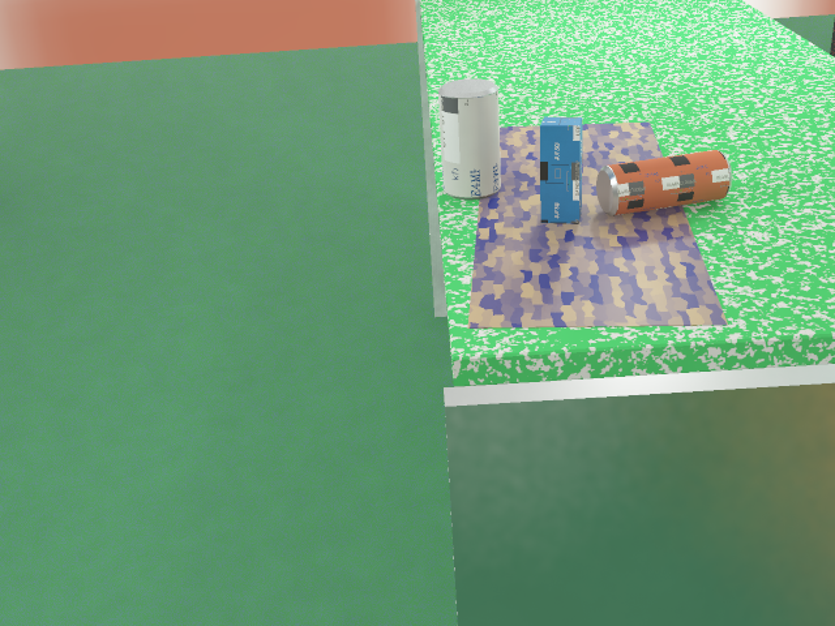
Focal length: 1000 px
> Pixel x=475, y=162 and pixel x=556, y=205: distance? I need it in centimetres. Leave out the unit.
11
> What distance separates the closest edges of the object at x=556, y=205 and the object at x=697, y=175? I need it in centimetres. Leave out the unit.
2
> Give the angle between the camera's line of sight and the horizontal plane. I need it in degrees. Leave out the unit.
28
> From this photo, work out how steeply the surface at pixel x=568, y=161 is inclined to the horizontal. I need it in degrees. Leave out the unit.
90
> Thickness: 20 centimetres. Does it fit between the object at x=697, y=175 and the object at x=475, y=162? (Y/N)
N
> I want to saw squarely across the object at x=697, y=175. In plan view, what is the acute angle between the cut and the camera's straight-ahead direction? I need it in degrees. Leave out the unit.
13
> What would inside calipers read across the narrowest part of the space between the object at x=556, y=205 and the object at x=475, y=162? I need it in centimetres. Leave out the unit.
7
